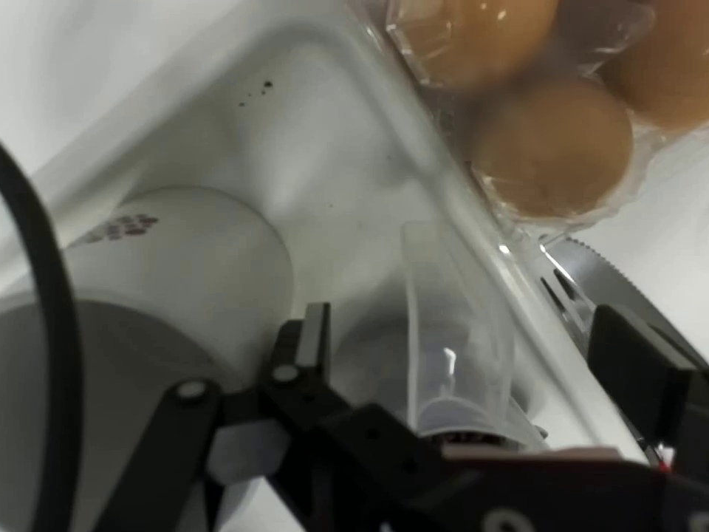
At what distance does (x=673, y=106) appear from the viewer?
144 mm

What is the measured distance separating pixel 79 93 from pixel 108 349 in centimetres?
9.5

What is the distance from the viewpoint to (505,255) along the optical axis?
0.625ft

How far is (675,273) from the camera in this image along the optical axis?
222 millimetres

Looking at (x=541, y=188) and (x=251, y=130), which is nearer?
(x=541, y=188)

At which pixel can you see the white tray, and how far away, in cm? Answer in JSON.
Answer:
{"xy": [329, 126], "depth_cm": 19.6}

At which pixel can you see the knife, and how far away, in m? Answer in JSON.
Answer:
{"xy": [600, 273], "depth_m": 0.221}

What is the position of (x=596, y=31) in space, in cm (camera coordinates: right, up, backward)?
(6.4, 6.3, -14.4)

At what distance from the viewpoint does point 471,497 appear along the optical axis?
0.251 ft

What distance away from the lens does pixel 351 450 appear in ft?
0.29

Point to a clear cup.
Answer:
(457, 363)

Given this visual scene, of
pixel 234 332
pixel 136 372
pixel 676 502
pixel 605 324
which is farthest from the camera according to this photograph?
pixel 136 372

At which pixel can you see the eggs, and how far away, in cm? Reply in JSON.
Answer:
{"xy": [553, 147], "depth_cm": 14.4}

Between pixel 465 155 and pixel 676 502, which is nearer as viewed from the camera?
pixel 676 502

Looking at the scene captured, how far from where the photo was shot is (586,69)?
148 millimetres

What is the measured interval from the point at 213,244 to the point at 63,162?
0.207ft

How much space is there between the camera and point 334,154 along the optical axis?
20.1 cm

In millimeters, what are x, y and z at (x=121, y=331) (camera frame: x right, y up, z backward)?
(-94, -26, -218)

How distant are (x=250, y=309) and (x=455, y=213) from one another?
0.08m

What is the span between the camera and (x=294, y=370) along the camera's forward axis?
0.12 m
